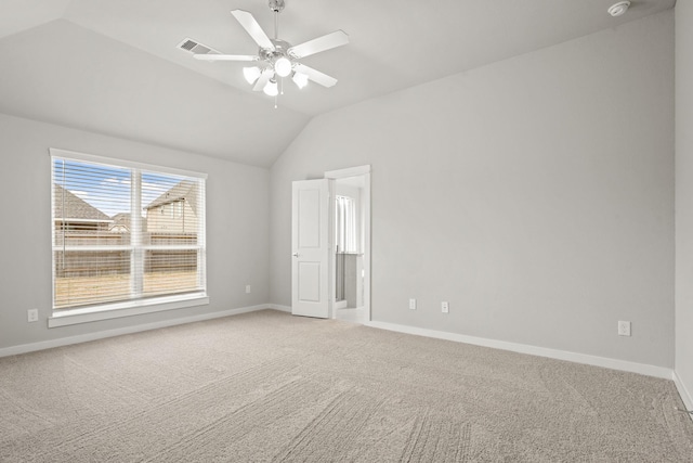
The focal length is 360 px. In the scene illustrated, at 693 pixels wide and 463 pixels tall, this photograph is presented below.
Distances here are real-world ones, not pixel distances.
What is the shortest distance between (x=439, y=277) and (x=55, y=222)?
4.32 metres

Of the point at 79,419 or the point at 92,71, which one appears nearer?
the point at 79,419

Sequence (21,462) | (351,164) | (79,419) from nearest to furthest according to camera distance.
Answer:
(21,462)
(79,419)
(351,164)

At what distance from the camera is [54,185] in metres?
3.96

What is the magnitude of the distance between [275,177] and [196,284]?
2.14 meters

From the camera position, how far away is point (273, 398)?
264cm

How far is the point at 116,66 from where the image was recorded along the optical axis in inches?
141

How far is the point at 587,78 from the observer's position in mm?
3383

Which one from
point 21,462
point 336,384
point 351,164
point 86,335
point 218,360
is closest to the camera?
point 21,462

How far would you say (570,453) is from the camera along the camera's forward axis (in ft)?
6.42

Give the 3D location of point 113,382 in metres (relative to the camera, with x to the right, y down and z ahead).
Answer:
(-1.89, 1.22, 2.95)

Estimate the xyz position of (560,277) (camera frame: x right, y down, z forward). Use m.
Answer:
(2.06, 0.44, 3.51)

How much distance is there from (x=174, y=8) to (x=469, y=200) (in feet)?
10.9

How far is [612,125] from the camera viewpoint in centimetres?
326

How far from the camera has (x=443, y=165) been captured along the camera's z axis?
4293 millimetres

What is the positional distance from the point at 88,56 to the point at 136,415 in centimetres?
318

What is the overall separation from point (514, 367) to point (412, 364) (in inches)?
35.9

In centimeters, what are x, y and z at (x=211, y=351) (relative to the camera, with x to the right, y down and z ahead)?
(-138, 123, 374)

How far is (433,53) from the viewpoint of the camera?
3734 mm

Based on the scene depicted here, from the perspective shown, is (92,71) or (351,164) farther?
(351,164)

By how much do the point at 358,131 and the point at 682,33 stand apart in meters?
3.29

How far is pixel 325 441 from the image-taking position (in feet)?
6.82
